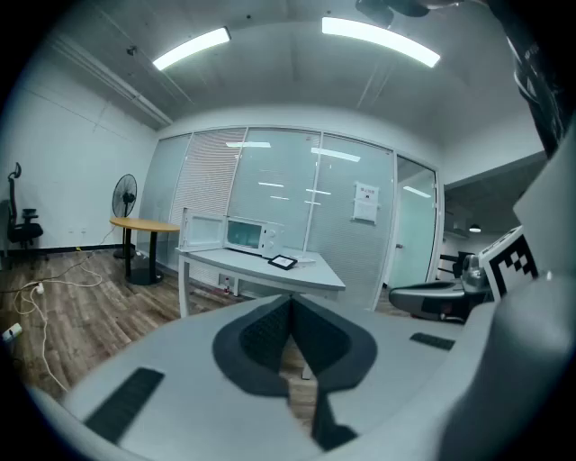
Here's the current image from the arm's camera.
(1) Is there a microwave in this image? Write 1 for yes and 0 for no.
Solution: 1
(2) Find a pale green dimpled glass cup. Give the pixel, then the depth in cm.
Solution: pale green dimpled glass cup not found
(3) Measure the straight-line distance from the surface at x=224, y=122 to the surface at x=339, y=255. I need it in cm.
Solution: 263 cm
